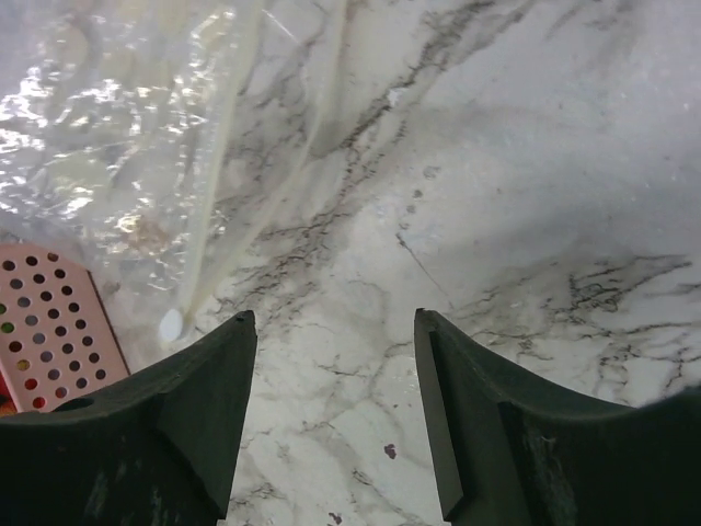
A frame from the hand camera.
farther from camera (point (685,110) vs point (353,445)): point (353,445)
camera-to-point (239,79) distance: 235 mm
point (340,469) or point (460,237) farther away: point (340,469)
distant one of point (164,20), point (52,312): point (52,312)
